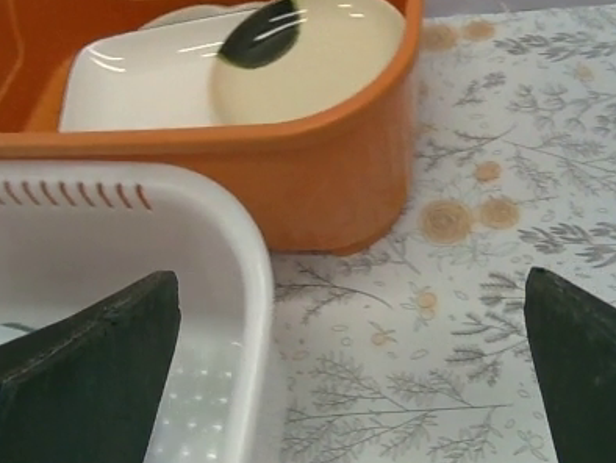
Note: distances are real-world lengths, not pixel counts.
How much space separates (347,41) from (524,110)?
0.531 ft

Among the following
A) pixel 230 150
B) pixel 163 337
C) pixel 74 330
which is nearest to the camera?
pixel 74 330

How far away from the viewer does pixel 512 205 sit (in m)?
0.443

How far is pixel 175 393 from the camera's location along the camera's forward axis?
1.374 feet

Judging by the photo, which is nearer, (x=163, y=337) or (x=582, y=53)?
(x=163, y=337)

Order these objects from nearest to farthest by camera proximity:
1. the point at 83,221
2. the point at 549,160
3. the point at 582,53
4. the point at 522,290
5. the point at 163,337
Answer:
the point at 163,337, the point at 83,221, the point at 522,290, the point at 549,160, the point at 582,53

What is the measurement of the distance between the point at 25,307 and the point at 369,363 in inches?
9.83

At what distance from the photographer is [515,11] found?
1.840 feet

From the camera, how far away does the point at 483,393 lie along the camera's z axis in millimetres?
378

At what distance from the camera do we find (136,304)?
0.405ft

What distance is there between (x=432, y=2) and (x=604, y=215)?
0.271 meters

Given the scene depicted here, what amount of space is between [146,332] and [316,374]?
0.958 ft

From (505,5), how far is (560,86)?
0.390ft

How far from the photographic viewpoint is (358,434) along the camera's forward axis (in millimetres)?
383

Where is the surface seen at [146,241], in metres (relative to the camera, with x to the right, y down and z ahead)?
(-0.093, 0.006, 0.365)

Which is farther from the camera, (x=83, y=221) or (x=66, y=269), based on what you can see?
(x=66, y=269)

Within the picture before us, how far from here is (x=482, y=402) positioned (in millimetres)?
375

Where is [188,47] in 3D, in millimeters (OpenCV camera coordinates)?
(-93, -144, 484)

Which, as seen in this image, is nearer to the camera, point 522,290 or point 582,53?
point 522,290

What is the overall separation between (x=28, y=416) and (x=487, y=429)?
0.330 meters

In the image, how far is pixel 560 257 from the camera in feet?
1.358

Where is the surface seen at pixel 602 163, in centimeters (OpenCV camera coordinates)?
(22.3, -5.1, 44.6)

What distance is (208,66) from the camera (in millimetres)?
475
